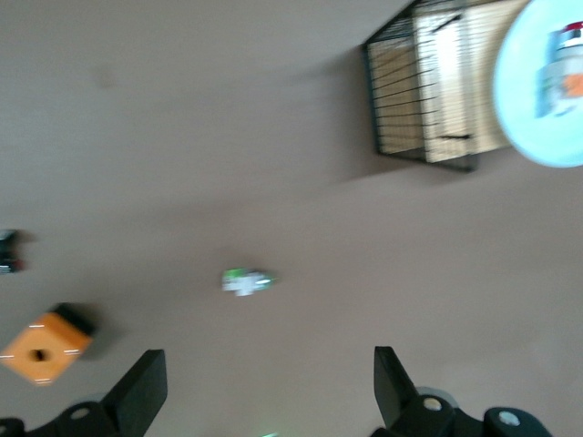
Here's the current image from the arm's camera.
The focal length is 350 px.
In the photo, the plate located at (549, 138) is found to the right of the gripper.
Looking down the gripper's axis, the fingertips are behind the plate located at (549, 138) by 9.1 inches.
To point straight at the plate located at (549, 138), the robot's hand shifts in its camera picture up.
